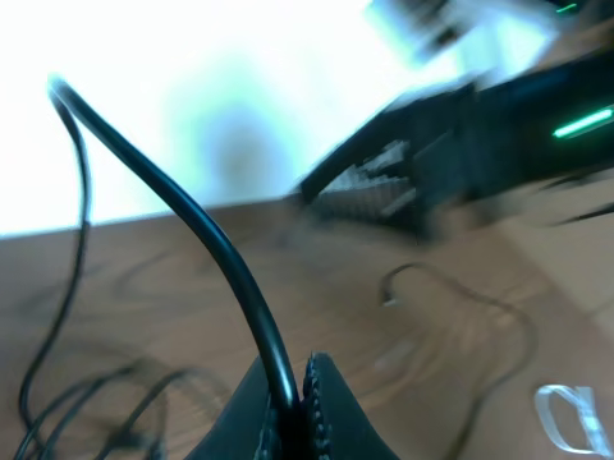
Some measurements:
Looking through the camera, the spot at pixel (x=175, y=267) is about 0.52 m away.
From where the picture was taken, the spot at pixel (x=86, y=281) is about 0.46 m away.
Between the spot at pixel (x=381, y=173) and the spot at pixel (x=110, y=373), the one more in the foreground is the spot at pixel (x=381, y=173).
The direct distance between the spot at pixel (x=175, y=267) and the spot at pixel (x=335, y=252) works out to 0.26 m.
Of the spot at pixel (x=581, y=169) and the spot at pixel (x=504, y=440), the camera is farther from the spot at pixel (x=504, y=440).
From the lens, the spot at pixel (x=335, y=252) is about 0.67 m away.
